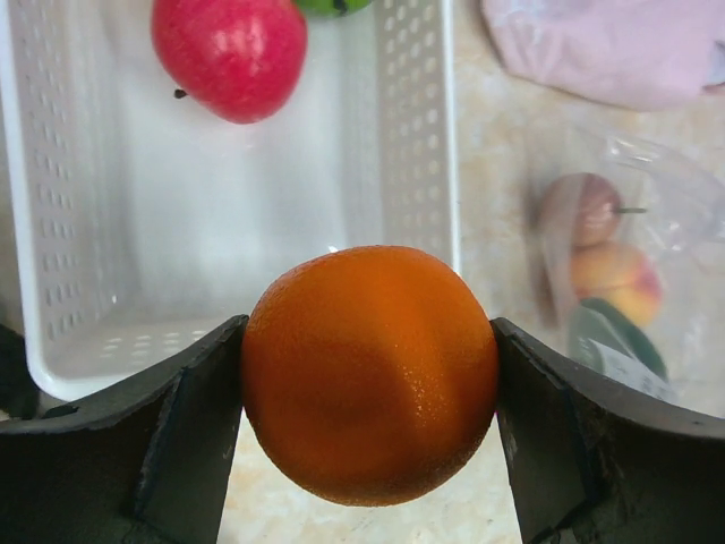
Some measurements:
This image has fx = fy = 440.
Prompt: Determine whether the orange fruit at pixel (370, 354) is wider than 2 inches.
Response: Yes.

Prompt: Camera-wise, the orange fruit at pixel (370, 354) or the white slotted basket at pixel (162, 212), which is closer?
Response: orange fruit

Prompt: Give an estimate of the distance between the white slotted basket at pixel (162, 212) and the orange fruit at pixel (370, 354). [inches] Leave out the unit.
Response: 8.3

